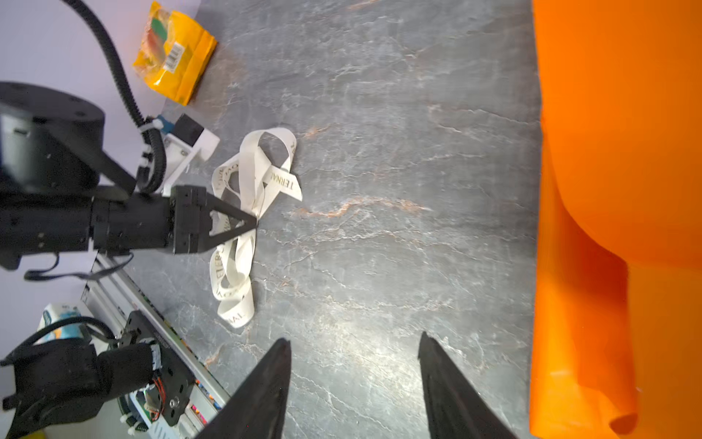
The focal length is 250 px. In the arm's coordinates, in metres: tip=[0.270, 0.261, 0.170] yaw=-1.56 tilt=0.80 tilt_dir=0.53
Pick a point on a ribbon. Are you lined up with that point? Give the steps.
Ribbon: at (242, 266)
Going straight down, the gripper lands at: (427, 300)
Offset right in the picture: about -0.248 m
Offset up in the picture: about 0.030 m
Picture right, in the arm's axes = (cos(yaw), sin(yaw)) = (cos(-1.56), sin(-1.56)) = (0.011, -1.000)
Picture up, in the arm's axes = (-sin(yaw), cos(yaw)) = (1.000, 0.011)
Move = offset right * picture right + offset up * picture up = -0.248 * (0.011, -1.000) + 0.030 * (1.000, 0.011) = (0.027, 0.248) m
Target = tip + move = (0.270, 0.261) + (0.027, 0.248) = (0.297, 0.509) m
Distance to move = sqrt(0.027^2 + 0.248^2) = 0.249 m
Lined up (within 0.02 m)? 0.249 >= 0.02, so no
